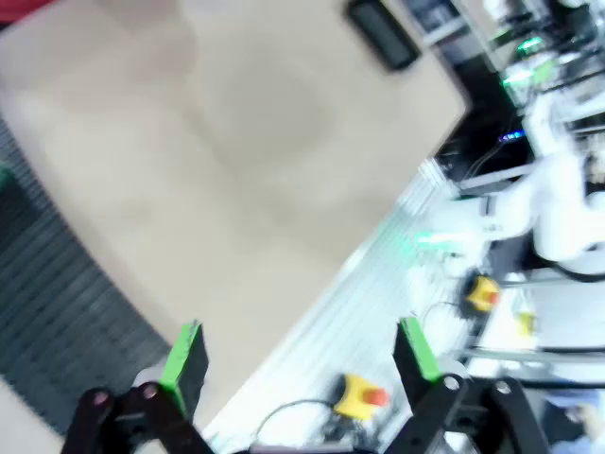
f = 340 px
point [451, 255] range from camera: 846 mm.
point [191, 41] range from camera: 429 mm.
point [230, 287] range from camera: 419 mm.
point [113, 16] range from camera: 368 mm.
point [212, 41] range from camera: 448 mm.
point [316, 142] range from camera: 523 mm.
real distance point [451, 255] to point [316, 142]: 533 mm.
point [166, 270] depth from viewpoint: 379 mm.
